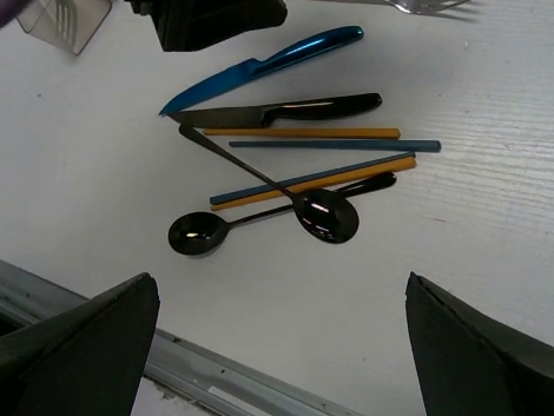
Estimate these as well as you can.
By my estimate, point [285, 354] is 0.376 m from the camera.
By my estimate, point [101, 145] is 0.515 m from the camera.
By my estimate, point [531, 13] is 0.316 m from the camera.
By my estimate, point [375, 272] is 0.347 m from the camera.
By my estimate, point [58, 94] is 0.564 m from the camera.
By my estimate, point [44, 337] is 0.091 m from the camera.
Point [197, 237] has a depth from the camera of 0.412 m.
Point [285, 354] and point [375, 272] sit about 0.103 m from each other.
